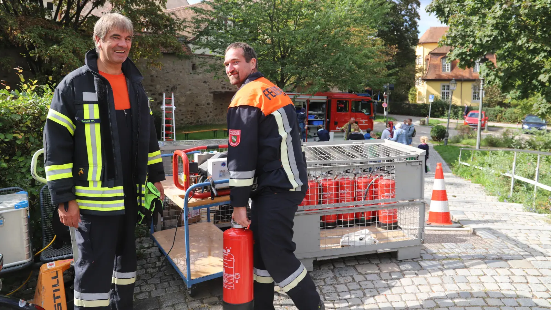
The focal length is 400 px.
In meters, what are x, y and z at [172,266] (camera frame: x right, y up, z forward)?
(-1.15, -1.23, 4.41)

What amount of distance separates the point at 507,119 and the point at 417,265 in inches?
1671

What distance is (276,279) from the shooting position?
9.66 feet

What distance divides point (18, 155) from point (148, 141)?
1952 millimetres

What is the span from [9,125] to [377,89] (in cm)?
1864

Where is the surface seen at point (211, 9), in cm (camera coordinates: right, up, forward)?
(-300, 685, 1881)

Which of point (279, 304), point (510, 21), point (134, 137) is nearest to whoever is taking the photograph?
point (134, 137)

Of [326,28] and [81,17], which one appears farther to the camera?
[81,17]

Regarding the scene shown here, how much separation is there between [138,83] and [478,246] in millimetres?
4361

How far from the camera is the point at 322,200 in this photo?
13.6 feet

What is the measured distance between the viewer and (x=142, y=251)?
4.78 metres

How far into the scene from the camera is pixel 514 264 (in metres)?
4.36

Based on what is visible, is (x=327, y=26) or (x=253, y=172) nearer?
(x=253, y=172)

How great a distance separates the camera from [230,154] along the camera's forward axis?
2816mm

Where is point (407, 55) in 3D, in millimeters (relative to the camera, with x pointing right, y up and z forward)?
(14510, 10982, 43906)

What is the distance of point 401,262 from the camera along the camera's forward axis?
4426 millimetres

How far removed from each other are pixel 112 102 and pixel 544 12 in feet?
41.7

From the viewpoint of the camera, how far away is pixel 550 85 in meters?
12.2

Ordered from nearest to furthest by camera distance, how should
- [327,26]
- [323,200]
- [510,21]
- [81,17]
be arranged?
1. [323,200]
2. [510,21]
3. [327,26]
4. [81,17]

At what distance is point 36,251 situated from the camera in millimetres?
4004

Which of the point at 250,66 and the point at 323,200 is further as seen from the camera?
the point at 323,200

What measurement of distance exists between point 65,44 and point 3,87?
586cm

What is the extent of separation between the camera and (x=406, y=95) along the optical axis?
49531 mm
